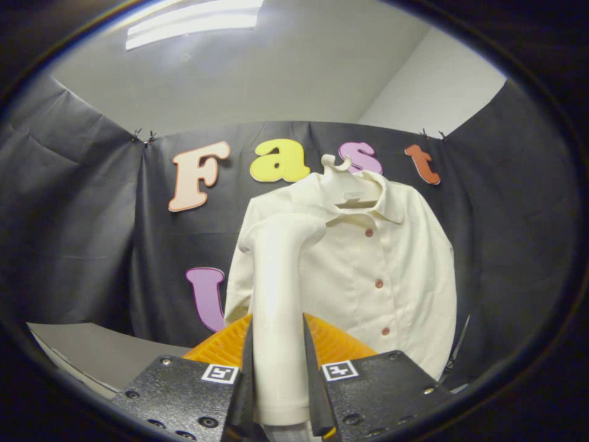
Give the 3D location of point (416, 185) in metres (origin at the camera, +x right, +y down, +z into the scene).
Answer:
(0.570, -0.193, 0.803)

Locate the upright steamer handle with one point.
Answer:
(277, 307)

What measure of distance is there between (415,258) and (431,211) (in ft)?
0.501

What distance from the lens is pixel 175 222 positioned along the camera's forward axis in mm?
654

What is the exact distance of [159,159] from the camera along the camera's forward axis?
745 millimetres

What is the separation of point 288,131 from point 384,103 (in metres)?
1.548

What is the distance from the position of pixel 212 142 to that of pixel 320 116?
5.624 feet

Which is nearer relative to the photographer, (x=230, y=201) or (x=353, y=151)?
(x=230, y=201)

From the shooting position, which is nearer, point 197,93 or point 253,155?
point 253,155

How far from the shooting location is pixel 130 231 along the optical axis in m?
0.564

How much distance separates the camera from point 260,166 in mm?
775

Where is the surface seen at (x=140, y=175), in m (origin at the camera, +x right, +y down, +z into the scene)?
(-0.676, -0.242, 0.681)

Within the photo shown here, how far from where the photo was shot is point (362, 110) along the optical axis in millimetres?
1958

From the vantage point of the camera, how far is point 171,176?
0.718 m

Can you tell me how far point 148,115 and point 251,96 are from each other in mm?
1157

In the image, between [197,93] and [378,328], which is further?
[197,93]

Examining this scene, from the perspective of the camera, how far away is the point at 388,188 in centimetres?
38.0

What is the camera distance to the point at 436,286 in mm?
294
